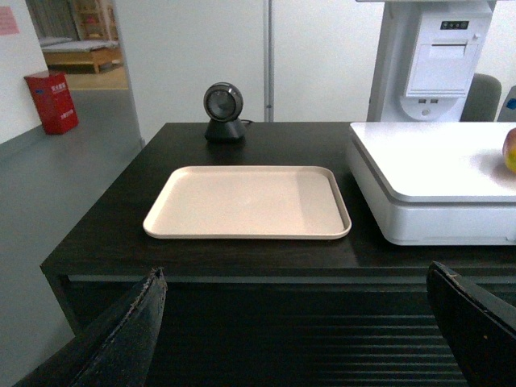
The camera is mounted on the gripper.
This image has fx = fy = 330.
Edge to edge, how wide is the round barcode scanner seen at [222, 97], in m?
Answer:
0.077
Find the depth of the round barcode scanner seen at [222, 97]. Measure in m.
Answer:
0.728
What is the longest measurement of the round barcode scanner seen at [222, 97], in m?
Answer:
0.132
